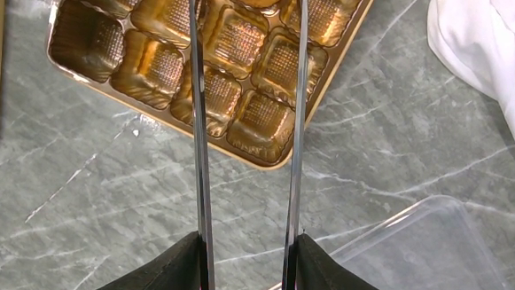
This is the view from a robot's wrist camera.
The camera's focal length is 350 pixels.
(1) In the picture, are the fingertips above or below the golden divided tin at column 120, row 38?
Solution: below
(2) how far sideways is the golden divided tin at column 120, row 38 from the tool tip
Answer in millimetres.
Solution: left: 98
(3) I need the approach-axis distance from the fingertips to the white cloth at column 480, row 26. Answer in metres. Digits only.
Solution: 0.162
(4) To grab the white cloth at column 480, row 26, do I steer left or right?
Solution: right
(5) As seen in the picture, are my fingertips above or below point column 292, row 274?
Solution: above
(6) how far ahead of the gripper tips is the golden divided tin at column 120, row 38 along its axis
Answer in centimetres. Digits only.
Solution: 16.8
